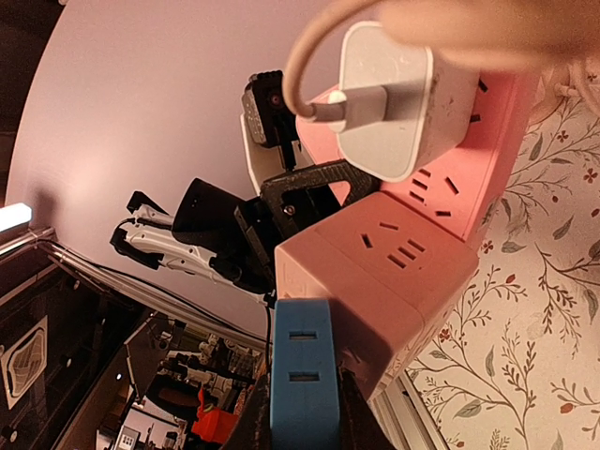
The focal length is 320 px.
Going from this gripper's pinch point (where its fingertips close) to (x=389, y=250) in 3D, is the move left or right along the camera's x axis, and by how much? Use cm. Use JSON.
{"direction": "right", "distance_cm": 3.1}

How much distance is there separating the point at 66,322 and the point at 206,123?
440.8 cm

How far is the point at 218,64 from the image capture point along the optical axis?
0.628 metres

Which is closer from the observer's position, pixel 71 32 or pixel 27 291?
pixel 71 32

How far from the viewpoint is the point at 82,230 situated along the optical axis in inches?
27.06

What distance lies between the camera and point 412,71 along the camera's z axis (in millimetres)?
67

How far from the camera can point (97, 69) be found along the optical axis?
1.944 feet

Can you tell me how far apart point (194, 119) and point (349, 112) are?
667 millimetres

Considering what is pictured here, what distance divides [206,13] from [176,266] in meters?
0.553

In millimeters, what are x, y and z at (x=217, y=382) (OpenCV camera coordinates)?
(-360, 676, 1213)

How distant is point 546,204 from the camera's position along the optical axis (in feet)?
0.770

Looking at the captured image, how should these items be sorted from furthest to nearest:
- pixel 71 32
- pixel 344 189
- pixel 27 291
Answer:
pixel 27 291 > pixel 71 32 > pixel 344 189

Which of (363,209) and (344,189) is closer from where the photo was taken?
(363,209)

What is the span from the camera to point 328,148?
167 mm

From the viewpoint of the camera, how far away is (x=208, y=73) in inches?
24.84

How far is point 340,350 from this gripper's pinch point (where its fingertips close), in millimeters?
21

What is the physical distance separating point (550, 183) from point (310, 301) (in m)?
0.277

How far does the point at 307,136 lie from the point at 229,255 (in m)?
0.147

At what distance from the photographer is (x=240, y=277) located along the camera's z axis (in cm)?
31.9

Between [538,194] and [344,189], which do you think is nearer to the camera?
[344,189]

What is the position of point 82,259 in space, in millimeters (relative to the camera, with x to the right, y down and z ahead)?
(-570, 95, 696)

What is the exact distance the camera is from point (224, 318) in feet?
2.515

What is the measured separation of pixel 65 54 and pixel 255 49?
0.493 m

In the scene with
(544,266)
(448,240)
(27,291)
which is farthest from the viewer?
(27,291)

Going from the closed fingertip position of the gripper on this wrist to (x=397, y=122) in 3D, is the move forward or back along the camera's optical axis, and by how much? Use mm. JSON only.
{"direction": "back", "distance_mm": 17}

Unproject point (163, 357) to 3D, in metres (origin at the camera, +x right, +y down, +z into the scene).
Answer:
(-0.444, 0.433, 0.902)

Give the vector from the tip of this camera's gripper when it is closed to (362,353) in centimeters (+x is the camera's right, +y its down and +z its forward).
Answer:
(1.9, -0.9, 0.6)
